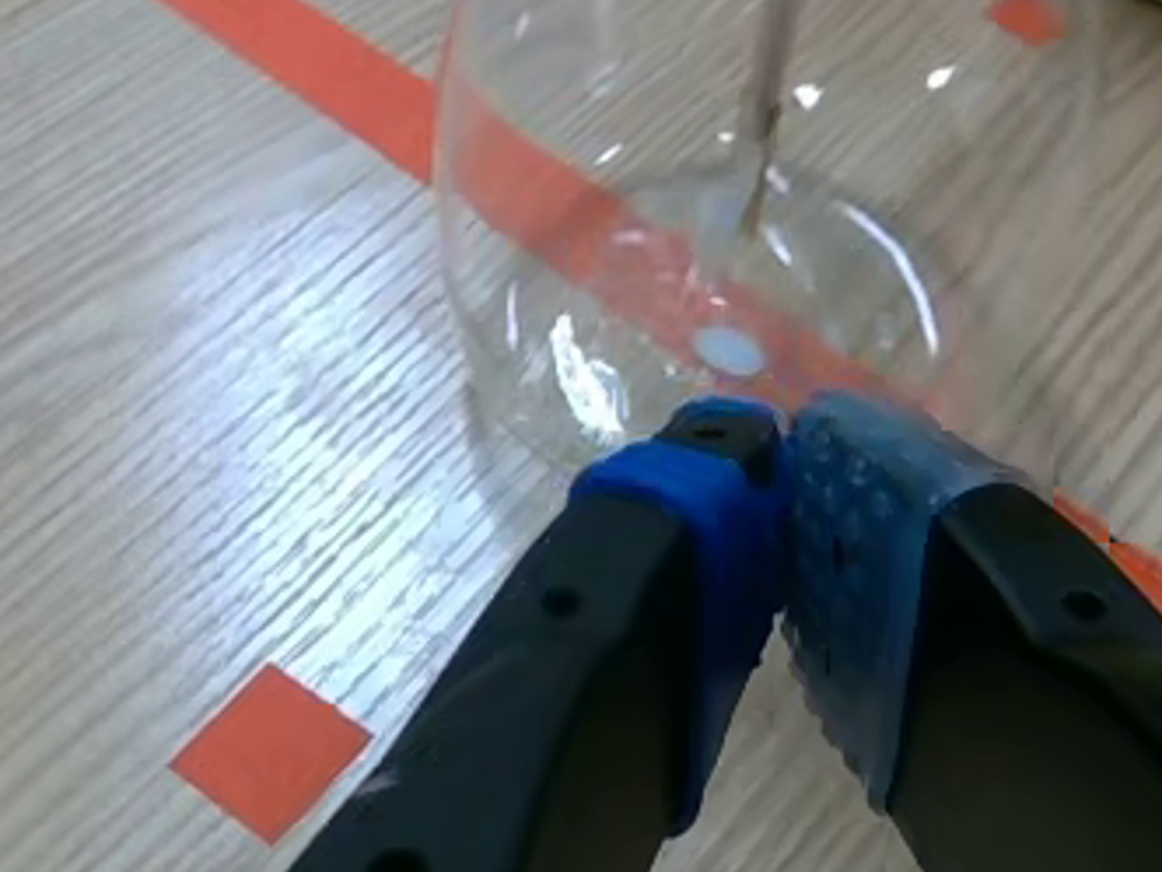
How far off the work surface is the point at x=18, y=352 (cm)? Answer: 0.0
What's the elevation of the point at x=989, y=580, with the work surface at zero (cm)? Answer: 10.9
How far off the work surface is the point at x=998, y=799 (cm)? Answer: 10.0
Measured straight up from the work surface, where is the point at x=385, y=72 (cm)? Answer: 0.0
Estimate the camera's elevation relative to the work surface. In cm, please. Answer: 19.1
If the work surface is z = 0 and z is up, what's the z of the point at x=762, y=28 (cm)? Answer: 8.8
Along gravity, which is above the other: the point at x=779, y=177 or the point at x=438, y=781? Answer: point at x=438, y=781
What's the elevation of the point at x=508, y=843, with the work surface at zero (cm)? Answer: 12.1
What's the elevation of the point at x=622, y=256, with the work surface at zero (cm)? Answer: 5.9
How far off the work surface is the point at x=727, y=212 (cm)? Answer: 6.6
